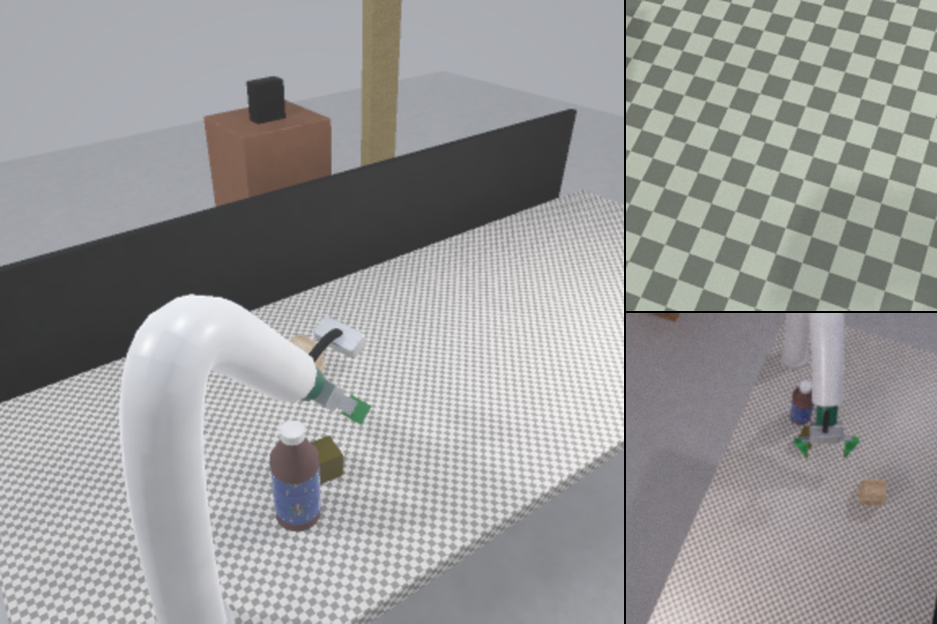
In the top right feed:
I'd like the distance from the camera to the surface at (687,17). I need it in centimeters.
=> Approximately 22.9 centimeters.
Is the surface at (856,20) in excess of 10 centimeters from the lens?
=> Yes
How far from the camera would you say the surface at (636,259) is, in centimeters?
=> Roughly 18.7 centimeters.
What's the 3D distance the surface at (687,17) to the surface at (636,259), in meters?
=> About 0.104 meters apart.
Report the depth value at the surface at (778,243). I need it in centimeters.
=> Around 18.4 centimeters.
